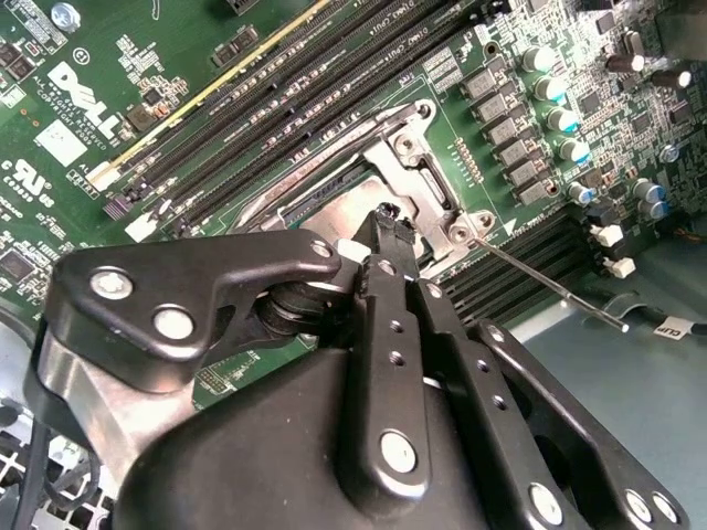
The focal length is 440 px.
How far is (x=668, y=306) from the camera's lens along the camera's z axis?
18.6cm

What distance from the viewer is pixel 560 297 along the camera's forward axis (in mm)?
217

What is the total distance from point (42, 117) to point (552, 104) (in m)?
0.189

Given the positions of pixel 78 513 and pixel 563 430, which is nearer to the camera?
pixel 563 430

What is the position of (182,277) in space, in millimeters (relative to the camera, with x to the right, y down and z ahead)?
(-31, 3, 80)

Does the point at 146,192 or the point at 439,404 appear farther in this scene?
the point at 146,192

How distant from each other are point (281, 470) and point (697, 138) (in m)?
0.219

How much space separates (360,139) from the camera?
0.167 m

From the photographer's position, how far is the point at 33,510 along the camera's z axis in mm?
154

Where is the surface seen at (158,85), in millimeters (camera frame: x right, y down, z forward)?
(-67, -62, 151)

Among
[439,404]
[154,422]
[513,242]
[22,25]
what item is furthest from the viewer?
[513,242]

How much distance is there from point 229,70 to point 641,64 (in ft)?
0.486

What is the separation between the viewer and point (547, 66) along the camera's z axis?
0.157m

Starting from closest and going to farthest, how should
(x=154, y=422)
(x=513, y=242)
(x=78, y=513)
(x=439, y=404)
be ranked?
(x=154, y=422)
(x=439, y=404)
(x=513, y=242)
(x=78, y=513)

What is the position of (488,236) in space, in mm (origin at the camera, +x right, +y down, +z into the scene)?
(61, -12, 196)

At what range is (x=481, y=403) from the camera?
0.269ft

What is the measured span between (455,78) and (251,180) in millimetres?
86

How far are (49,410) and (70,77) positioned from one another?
0.397ft

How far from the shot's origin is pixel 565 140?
0.179 m

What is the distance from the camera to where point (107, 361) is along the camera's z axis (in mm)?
67

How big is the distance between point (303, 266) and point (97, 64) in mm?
109

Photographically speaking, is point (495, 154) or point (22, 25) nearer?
point (22, 25)

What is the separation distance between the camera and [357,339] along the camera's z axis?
92mm
